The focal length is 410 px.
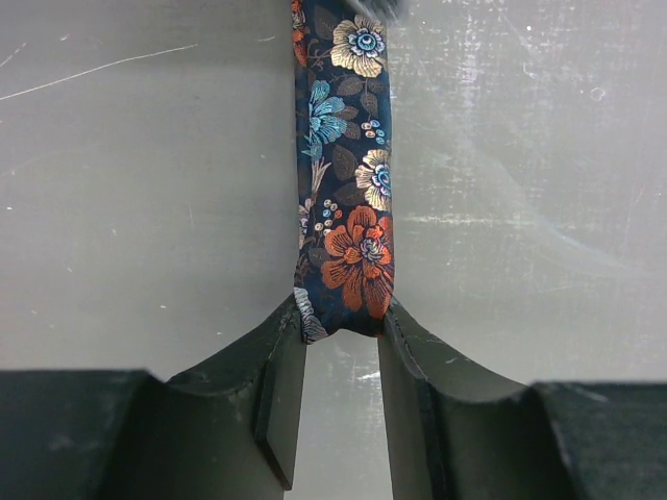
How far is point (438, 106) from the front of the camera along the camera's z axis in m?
0.162

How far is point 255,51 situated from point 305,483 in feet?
0.641

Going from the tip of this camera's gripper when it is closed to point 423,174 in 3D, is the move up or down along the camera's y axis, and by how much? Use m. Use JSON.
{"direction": "up", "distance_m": 0.050}

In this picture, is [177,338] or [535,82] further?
[177,338]

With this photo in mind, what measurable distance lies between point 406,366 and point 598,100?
0.142 meters

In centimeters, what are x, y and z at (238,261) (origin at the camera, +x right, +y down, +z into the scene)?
(-4.4, 0.5, 17.7)

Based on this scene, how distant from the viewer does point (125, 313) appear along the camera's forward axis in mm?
185

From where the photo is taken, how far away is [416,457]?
63 millimetres

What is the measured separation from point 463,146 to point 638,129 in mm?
68

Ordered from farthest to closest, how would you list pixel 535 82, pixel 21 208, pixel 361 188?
pixel 21 208, pixel 535 82, pixel 361 188

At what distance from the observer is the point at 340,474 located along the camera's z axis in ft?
0.630

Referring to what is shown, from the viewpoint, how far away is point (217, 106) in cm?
16.7

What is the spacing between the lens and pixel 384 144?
0.134m

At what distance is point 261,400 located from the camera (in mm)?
67

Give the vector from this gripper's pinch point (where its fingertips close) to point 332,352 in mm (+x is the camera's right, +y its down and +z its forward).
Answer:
(-4, 26, 33)

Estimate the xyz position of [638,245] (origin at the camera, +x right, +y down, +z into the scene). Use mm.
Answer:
(124, -2, 166)

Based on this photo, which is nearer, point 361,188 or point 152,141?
point 361,188

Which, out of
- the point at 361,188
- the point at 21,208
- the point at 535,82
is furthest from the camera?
the point at 21,208

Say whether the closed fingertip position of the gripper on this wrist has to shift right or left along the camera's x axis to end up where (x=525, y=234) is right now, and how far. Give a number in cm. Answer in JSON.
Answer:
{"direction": "right", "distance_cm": 7.7}

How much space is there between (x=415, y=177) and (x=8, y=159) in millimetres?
176

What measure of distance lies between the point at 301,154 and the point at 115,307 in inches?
4.51

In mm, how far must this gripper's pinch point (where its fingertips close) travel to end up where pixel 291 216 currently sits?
46

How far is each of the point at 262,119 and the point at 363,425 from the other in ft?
0.468

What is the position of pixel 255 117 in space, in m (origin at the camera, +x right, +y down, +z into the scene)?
(-0.034, -0.055, 0.167)

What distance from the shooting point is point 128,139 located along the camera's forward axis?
17.1 cm

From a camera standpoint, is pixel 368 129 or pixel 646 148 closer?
pixel 368 129

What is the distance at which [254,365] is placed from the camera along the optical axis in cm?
8.3
